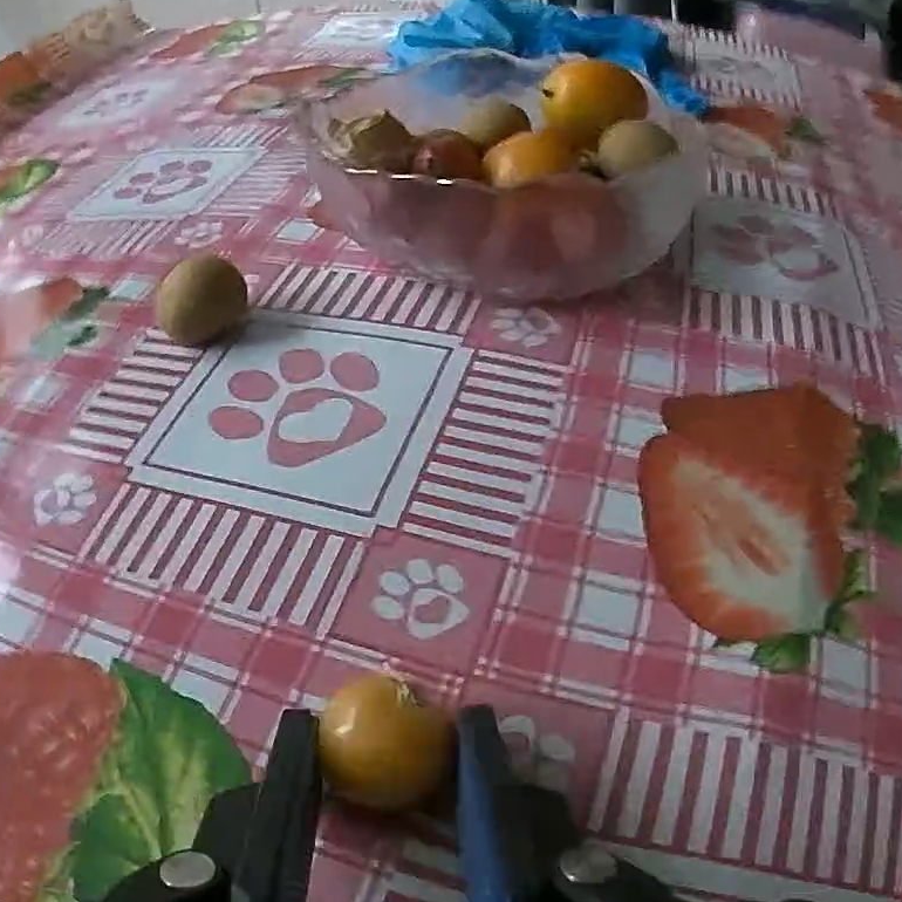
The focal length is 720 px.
Q1. If the yellowish fruit near [585, 93] shifted slightly left in the frame, would the horizontal distance between the yellowish fruit near [585, 93] and the small orange fruit near [389, 747] shrink?
A1. Yes.

Q2. If you flipped this picture across its vertical axis, on which side of the yellowish fruit near [585, 93] would the small orange fruit near [389, 747] be: right or left?
A2. Right.

Q3. Towing the small orange fruit near [389, 747] and the yellowish fruit near [585, 93] away from the lens together, is the yellowish fruit near [585, 93] the trailing one?
A3. No.

